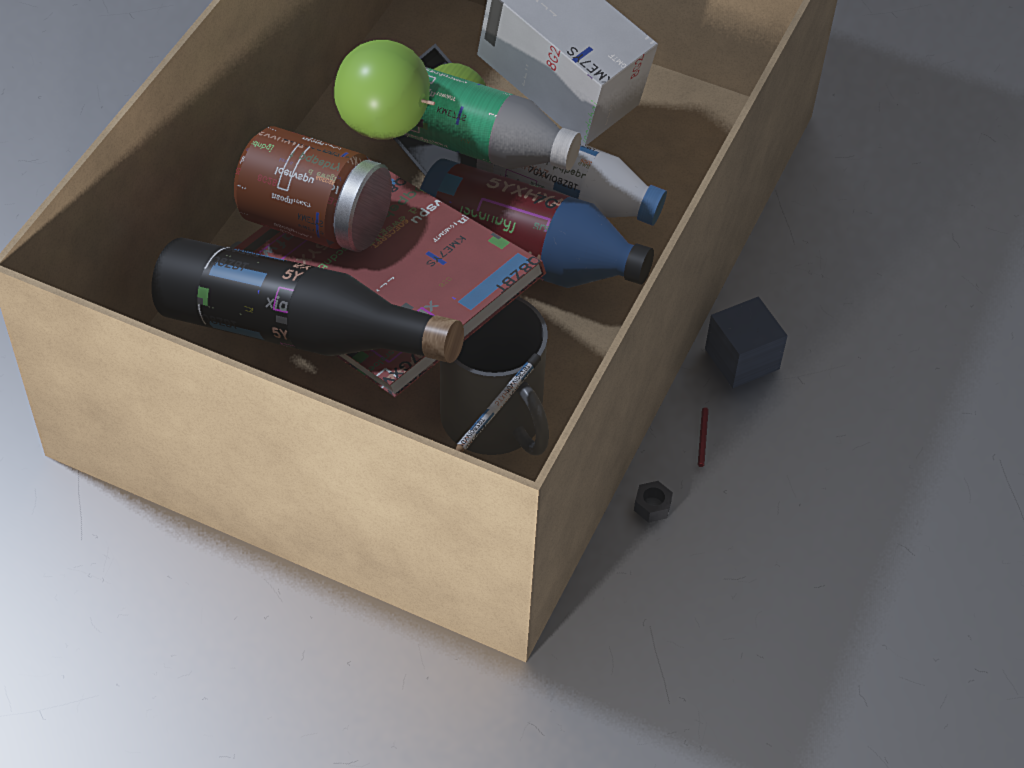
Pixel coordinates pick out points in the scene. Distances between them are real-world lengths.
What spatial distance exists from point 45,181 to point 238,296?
343 mm

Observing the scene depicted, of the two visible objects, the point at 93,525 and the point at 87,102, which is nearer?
the point at 93,525

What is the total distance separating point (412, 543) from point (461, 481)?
0.11 meters

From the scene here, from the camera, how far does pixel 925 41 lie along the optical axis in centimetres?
171.4

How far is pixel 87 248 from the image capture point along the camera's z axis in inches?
53.05

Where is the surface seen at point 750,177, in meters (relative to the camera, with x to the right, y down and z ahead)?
(0.186, -0.161, 1.461)

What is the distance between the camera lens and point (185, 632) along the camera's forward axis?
1.33 m

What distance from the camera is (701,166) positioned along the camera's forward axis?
1.61 meters

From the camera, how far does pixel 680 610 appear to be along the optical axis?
1.35m

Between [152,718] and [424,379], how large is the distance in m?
0.34

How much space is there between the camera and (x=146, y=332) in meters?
1.21

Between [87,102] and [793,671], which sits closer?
[793,671]

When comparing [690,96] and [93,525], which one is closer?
[93,525]

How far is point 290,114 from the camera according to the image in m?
1.60

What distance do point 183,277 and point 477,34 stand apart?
47.5 centimetres

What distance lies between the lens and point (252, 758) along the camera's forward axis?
1.27 meters

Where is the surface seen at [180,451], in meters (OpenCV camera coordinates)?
(-0.232, 0.047, 1.314)
